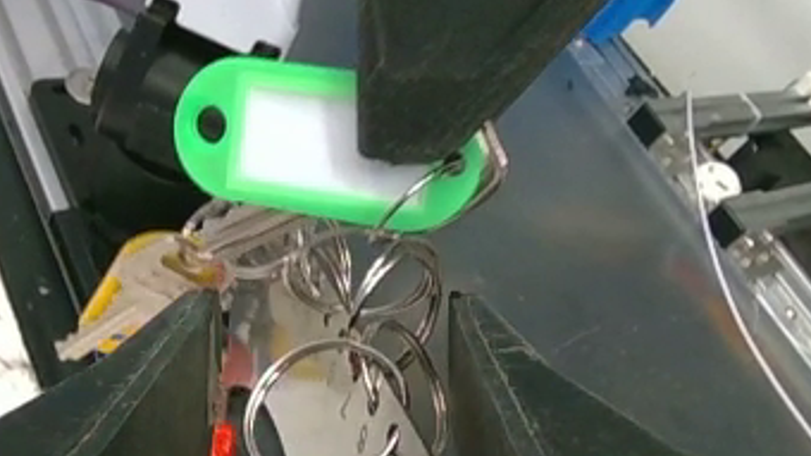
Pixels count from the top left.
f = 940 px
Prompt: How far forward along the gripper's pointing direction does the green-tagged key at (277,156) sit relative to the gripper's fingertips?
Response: Looks like 0.015 m.

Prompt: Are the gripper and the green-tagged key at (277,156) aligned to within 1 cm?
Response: No.

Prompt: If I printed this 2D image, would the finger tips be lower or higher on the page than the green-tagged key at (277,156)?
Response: In the 2D image, the finger tips appear lower than the green-tagged key at (277,156).

